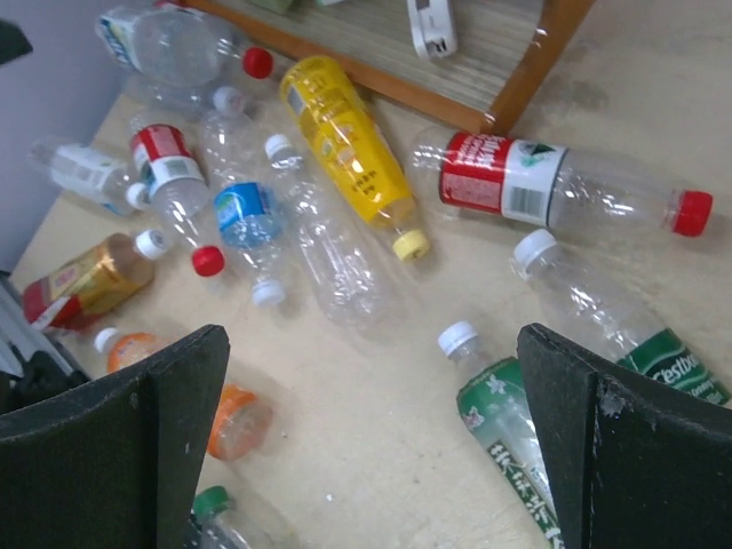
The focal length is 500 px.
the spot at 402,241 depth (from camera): 17in
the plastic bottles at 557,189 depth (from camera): 14in
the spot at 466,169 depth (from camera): 15in
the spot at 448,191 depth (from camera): 16in
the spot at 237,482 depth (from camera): 19in
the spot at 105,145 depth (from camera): 27in
